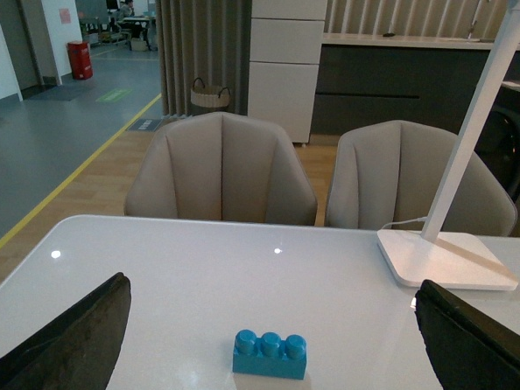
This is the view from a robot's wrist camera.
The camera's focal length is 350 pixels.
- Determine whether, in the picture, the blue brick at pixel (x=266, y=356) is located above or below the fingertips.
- Below.
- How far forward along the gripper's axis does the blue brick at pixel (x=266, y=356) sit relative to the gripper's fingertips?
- 218 millimetres forward.
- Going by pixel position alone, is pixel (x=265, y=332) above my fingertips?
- No.
